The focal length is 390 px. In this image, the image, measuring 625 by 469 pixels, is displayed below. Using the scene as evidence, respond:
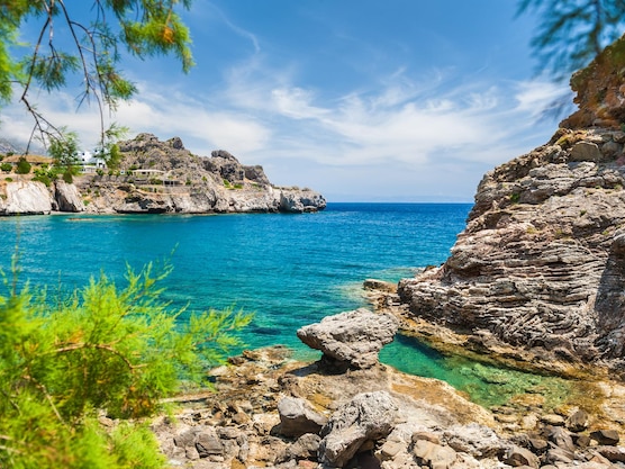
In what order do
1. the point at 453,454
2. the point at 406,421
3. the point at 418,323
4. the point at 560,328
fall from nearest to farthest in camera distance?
1. the point at 453,454
2. the point at 406,421
3. the point at 560,328
4. the point at 418,323

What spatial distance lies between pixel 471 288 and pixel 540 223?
214 inches

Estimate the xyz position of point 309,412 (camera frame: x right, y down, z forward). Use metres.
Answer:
(-0.09, 5.63, 12.26)

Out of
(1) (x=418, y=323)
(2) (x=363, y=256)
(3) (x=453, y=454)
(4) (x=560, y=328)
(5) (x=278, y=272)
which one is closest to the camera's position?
(3) (x=453, y=454)

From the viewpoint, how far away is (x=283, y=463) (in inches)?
407

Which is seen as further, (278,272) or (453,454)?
(278,272)

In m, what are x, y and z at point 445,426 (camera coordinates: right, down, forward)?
(4.23, 6.11, 12.22)

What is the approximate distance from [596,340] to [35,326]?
20789mm

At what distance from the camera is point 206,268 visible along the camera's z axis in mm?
43556

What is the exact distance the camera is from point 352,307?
2788cm

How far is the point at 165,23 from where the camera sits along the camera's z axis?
532cm

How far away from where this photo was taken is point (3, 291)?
1076 inches

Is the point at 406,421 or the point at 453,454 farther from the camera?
the point at 406,421

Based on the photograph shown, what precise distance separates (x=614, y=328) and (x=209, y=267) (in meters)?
37.1

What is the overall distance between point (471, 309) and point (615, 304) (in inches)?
250

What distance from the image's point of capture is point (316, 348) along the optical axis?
56.9 ft

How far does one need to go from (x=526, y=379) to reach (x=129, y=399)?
16.2 metres

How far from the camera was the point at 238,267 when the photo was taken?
147 feet

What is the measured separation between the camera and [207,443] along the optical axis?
37.1 feet

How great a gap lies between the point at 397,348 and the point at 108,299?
17.5 metres

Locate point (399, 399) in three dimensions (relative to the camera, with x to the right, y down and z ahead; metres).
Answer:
(3.25, 6.15, 14.33)

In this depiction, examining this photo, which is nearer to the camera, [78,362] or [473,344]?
[78,362]

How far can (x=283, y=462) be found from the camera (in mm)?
10464
